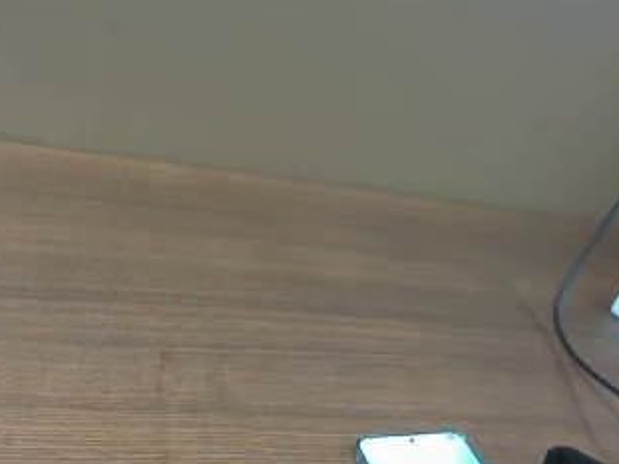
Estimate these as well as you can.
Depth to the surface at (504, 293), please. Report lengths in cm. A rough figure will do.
57 cm

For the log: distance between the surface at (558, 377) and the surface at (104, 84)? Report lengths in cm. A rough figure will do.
44 cm

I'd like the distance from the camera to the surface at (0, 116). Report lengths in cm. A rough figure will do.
55 cm

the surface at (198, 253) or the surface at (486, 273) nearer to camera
the surface at (198, 253)

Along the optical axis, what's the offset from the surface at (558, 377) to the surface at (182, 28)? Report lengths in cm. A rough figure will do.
8 cm

